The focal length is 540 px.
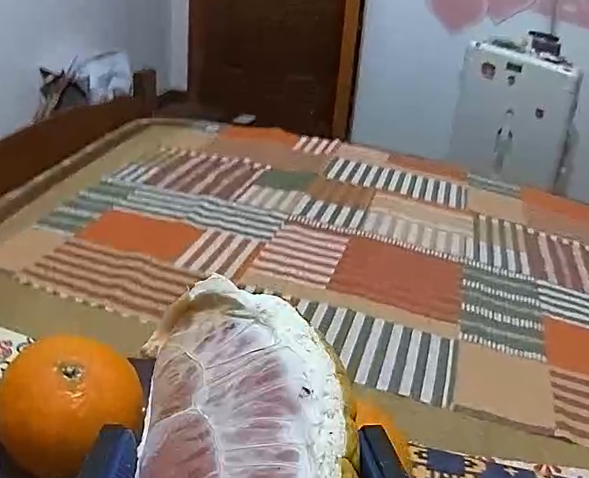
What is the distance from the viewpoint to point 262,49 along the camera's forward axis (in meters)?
2.60

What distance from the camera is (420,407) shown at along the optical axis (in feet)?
1.75

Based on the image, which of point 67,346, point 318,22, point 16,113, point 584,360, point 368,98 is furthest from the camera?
point 318,22

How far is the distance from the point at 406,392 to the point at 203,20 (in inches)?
98.63

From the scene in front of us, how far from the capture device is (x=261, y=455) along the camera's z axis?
0.319ft

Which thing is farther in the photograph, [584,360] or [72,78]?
[72,78]

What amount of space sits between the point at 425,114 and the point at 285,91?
0.91m

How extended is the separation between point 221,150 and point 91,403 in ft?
3.29

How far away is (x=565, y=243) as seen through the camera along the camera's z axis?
0.94 m

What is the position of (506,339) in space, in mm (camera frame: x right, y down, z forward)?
(273, 121, 652)

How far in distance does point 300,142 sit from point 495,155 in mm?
703

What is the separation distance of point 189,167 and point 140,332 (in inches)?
20.56

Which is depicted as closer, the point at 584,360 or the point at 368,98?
the point at 584,360

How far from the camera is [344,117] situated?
202.0cm

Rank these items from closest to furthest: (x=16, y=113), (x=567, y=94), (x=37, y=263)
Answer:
(x=37, y=263)
(x=567, y=94)
(x=16, y=113)

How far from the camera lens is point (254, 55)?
2.63 m

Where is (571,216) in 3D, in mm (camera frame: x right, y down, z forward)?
(598, -62, 1069)

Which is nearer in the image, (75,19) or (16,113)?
(16,113)

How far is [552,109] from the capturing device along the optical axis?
1.46 meters

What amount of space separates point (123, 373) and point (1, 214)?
752 mm

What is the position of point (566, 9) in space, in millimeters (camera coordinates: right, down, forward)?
(975, -837, 1645)

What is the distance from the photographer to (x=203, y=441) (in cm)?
10.4

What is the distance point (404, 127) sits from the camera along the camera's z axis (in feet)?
6.61
